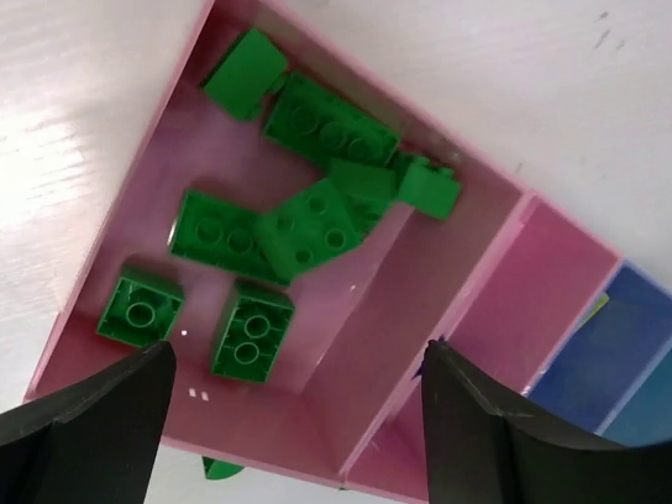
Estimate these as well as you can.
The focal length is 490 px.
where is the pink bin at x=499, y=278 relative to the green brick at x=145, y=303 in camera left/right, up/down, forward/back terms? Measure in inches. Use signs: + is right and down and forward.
7.7, -0.6, 2.9
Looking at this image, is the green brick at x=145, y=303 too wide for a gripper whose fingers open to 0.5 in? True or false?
True.
